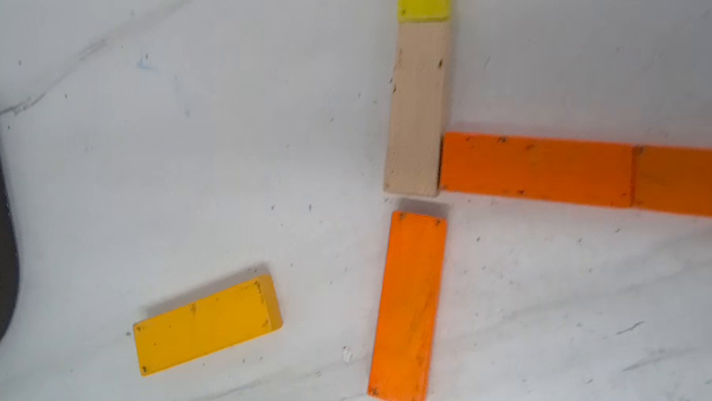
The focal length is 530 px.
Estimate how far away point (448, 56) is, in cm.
28.4
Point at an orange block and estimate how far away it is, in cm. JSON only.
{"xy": [407, 308], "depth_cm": 26.9}
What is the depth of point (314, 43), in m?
0.326
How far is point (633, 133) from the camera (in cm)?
26.1
